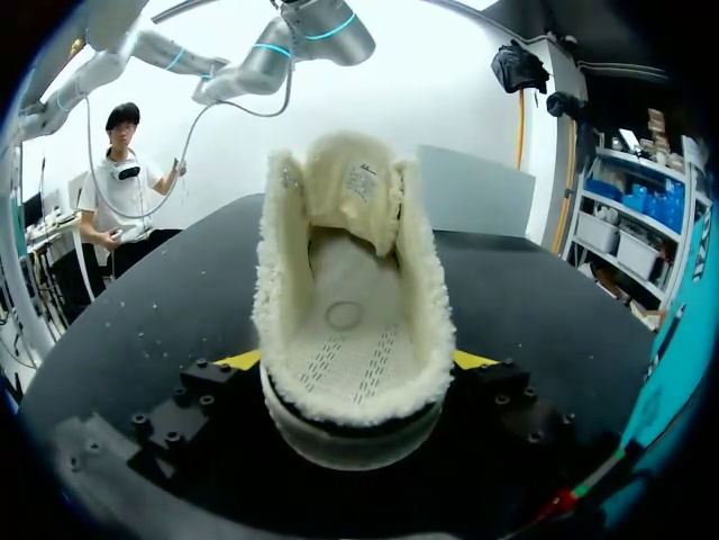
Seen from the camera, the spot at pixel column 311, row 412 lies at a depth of 5.5 centimeters.
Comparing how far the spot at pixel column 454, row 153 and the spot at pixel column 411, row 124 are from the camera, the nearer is the spot at pixel column 454, row 153.
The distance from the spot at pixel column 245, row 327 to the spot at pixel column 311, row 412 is 9.8 centimeters.
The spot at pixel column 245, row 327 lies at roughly 13.3 centimeters from the camera.
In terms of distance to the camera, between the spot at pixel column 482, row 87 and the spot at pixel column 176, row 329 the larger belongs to the spot at pixel column 482, row 87.
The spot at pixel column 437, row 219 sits 37.6 centimeters from the camera.
